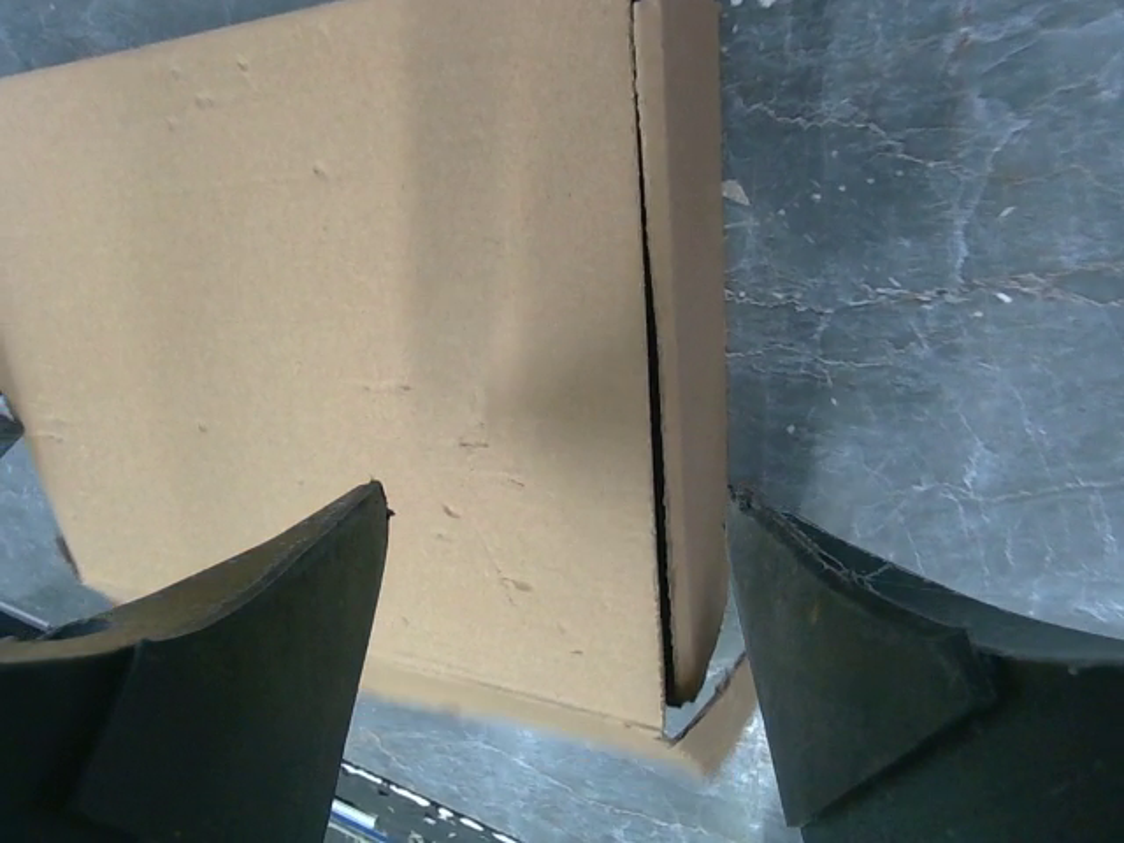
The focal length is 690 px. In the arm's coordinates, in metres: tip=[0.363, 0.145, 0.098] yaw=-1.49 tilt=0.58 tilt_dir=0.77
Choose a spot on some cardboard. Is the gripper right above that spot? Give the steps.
Cardboard: at (341, 244)
Where the gripper would land: (576, 471)
Offset right in the picture ≈ -0.066 m
Offset up in the picture ≈ 0.045 m
Picture right, in the arm's axes = (cos(yaw), sin(yaw)) = (cos(-1.49), sin(-1.49)) = (0.081, -0.997)
Picture up, in the arm's axes = (-sin(yaw), cos(yaw)) = (0.997, 0.081)
Move = offset right · picture right + offset up · picture up = -0.066 · (0.081, -0.997) + 0.045 · (0.997, 0.081) = (0.040, 0.069) m
Target = tip + move = (0.363, 0.145) + (0.040, 0.069) = (0.403, 0.214) m
Length of the move = √(0.040² + 0.069²) = 0.080 m
Lined up (within 0.02 m)? 0.080 ≥ 0.02, so no
